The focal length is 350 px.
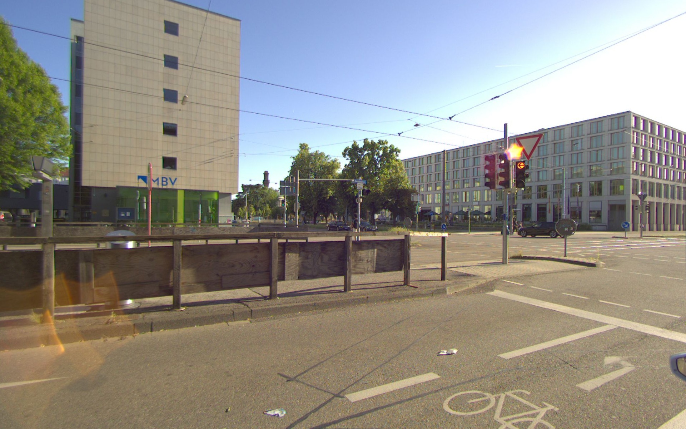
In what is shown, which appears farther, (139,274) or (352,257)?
(352,257)

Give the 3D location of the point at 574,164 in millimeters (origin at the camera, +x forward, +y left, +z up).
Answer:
(78228, -50951, 11147)

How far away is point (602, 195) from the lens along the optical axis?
73.2 meters

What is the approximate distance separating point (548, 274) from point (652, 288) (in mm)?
2058

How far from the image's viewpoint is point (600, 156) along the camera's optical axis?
242ft

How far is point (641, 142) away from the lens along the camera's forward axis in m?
73.5

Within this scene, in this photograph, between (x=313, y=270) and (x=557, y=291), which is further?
(x=557, y=291)

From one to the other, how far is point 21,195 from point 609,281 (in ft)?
241

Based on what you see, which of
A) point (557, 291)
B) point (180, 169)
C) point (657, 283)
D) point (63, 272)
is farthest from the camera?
point (180, 169)

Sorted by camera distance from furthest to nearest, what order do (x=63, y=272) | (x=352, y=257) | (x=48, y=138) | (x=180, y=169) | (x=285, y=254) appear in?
(x=180, y=169) → (x=48, y=138) → (x=352, y=257) → (x=285, y=254) → (x=63, y=272)

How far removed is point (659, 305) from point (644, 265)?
6703 mm

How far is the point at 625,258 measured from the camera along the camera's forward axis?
13.1 m

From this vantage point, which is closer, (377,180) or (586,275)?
(586,275)

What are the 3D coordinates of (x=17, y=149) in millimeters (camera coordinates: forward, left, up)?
(23414, 21826, 4306)

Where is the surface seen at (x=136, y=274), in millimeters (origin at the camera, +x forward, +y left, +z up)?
(4824, 2868, -760)

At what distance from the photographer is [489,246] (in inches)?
721

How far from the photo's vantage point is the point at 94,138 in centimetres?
3256

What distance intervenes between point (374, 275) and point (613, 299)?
4.71 meters

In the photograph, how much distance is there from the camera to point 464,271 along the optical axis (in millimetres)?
9449

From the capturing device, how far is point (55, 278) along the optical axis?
14.3 feet

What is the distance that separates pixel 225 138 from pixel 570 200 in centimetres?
7511

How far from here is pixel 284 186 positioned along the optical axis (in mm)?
34861

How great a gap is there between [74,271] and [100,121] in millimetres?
35595
